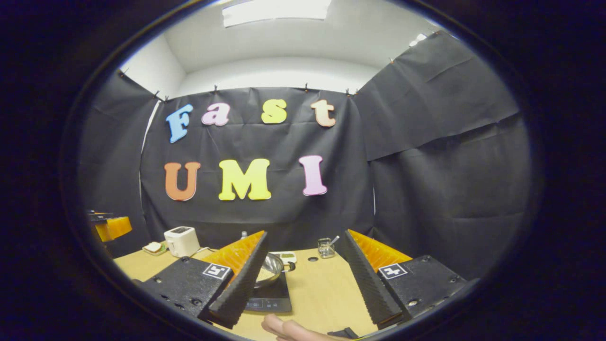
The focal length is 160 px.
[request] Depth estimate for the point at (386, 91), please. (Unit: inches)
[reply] roughly 31.1 in
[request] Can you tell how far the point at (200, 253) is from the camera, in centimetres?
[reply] roughly 62.3 cm
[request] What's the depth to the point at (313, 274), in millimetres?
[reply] roughly 515 mm
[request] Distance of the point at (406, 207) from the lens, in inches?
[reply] roughly 28.4 in
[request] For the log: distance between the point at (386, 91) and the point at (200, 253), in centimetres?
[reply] roughly 169.1 cm
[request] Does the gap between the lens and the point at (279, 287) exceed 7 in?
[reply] yes
